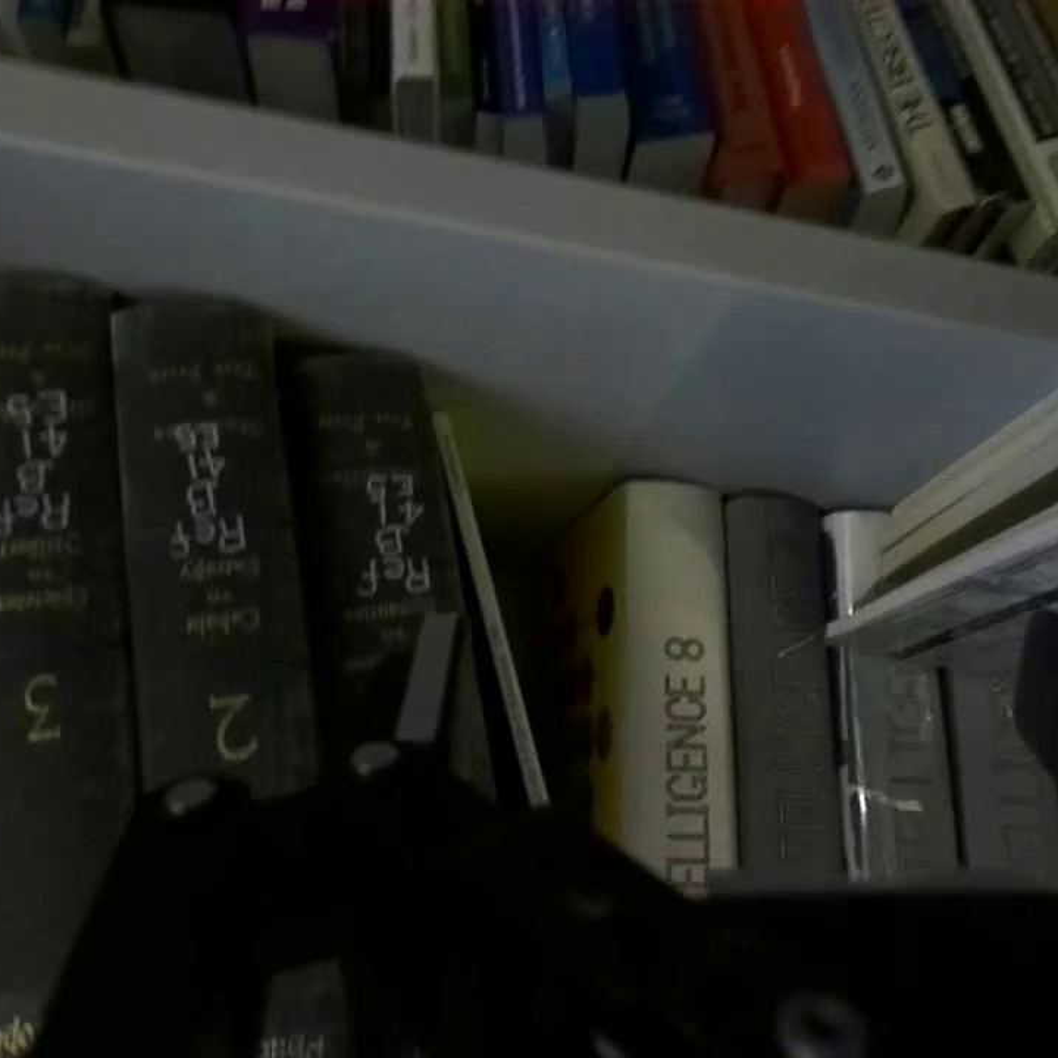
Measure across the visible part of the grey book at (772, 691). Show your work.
Actual span ≈ 3.6 cm
Opposite edges: (732, 693), (829, 689)
Apparent span = √((829 - 732)² + (693 - 689)²) = 97 px
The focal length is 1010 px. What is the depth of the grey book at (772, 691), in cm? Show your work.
Distance = focal length · actual span / apparent span = 1010 · 3.6 / 97 = 37.5 cm
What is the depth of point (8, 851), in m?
0.244
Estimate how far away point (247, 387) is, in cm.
28.8
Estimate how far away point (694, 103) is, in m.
0.457
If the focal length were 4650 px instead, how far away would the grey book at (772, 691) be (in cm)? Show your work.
Distance = focal length · actual span / apparent span = 4650 · 3.6 / 97 = 172.6 cm
